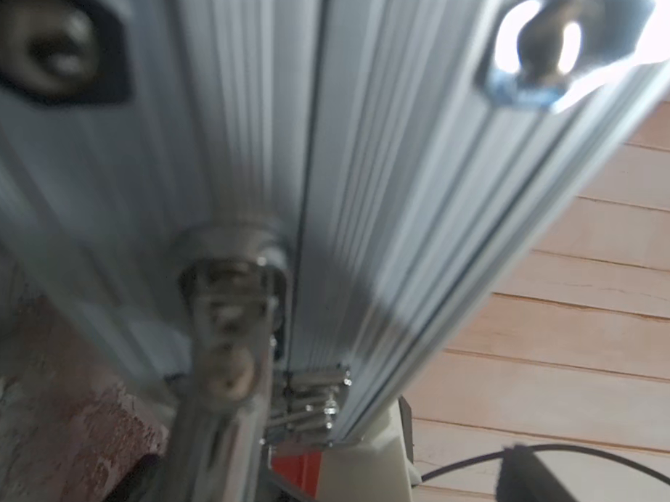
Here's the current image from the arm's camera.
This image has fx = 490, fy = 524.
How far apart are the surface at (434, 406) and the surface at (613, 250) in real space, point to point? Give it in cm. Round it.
27cm
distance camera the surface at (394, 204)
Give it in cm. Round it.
6cm
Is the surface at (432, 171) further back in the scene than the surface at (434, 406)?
No
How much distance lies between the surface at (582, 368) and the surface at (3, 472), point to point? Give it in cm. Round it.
56cm
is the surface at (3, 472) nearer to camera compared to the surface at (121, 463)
Yes
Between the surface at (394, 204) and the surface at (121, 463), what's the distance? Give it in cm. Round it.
24cm
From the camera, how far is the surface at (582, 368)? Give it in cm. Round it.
56cm
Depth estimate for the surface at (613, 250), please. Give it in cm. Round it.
56cm
